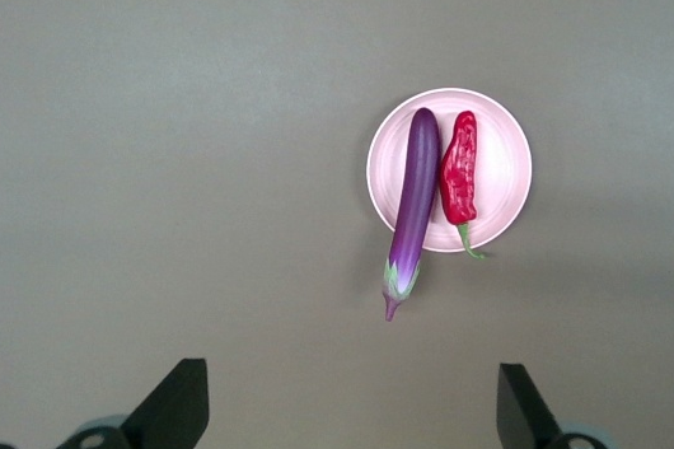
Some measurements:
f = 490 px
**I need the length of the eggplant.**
approx. 23.4 centimeters

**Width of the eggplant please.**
approx. 3.5 centimeters

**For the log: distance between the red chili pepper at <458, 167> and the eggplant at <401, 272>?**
approx. 13.8 centimeters

